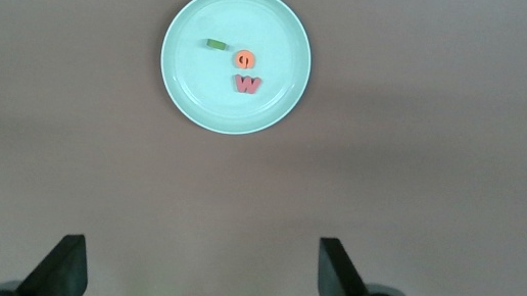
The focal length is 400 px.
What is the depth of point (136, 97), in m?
0.56
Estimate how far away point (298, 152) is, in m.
0.59
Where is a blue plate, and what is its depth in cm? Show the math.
Pixel: (246, 18)
Endpoints: (161, 60), (309, 60)
Span in the image = 309 − 161 = 148 px
Real span ≈ 19.7 cm
Distance from the camera = focal length × real span ÷ span in the image = 400 × 19.7 ÷ 148 = 53.2 cm
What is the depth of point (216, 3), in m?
0.52
